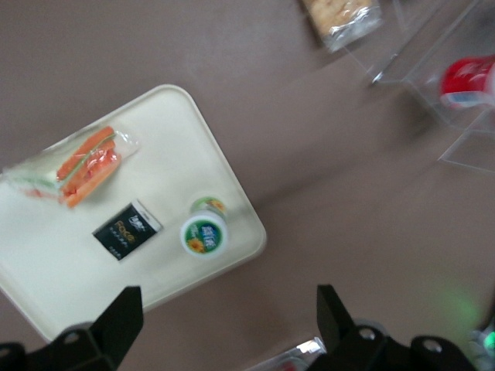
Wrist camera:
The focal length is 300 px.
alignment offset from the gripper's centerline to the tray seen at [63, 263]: Left 26.9cm; down 9.6cm.
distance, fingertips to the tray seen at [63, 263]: 39.3cm.
